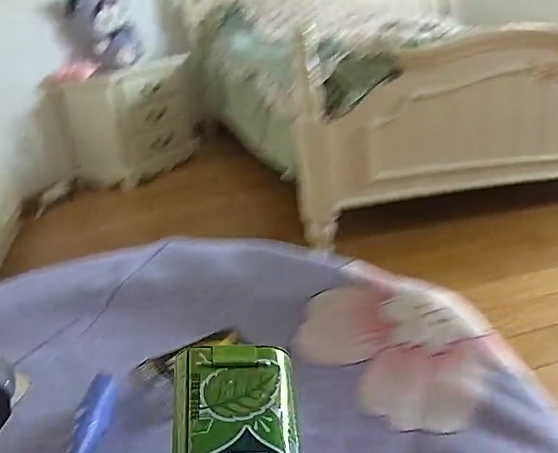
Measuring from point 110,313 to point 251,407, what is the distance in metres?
0.266

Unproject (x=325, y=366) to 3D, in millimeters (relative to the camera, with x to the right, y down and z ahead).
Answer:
(25, 74, 273)

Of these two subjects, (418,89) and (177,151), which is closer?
(418,89)

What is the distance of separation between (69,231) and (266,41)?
1247mm

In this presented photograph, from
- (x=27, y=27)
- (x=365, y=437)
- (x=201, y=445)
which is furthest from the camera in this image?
(x=27, y=27)

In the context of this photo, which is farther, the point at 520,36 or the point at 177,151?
the point at 177,151

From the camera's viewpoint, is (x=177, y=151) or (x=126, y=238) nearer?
(x=126, y=238)

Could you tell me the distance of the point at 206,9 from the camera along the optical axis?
10.227 ft

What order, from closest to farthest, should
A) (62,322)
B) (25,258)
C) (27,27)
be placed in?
(62,322)
(25,258)
(27,27)

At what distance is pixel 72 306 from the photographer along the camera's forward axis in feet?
1.204

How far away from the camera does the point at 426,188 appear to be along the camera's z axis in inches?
65.07

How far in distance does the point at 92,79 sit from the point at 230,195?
963 mm

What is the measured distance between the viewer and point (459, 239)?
163.4 centimetres

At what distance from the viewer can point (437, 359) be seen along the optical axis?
25.8 centimetres

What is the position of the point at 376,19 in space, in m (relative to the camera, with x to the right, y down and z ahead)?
(0.645, -1.400, 3.246)

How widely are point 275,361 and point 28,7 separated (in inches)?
110.79

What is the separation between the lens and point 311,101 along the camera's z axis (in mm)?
1429

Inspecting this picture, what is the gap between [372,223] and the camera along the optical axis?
70.32 inches

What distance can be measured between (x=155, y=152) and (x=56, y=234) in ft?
2.459

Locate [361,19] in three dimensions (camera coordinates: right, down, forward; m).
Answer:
(0.545, -1.379, 3.214)

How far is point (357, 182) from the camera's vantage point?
1581 millimetres

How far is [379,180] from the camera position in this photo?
159.8 cm

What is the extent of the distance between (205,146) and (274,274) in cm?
272.4
